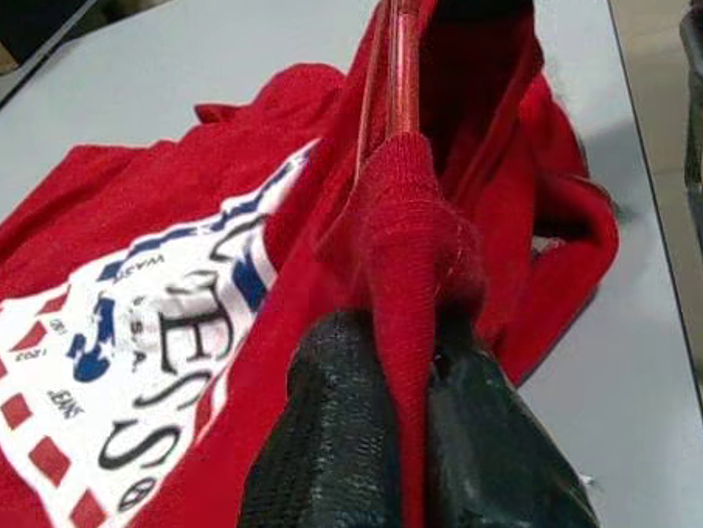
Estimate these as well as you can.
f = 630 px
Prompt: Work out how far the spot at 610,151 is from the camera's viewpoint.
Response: Maybe 297 mm.

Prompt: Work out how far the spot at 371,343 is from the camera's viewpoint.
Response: Maybe 73 mm.

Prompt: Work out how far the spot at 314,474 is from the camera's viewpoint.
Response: Maybe 57 mm.

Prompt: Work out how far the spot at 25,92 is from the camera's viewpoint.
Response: Maybe 792 mm.

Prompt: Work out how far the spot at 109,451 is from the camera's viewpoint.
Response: Maybe 247 mm.

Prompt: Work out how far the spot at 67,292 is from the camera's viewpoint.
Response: Maybe 333 mm.

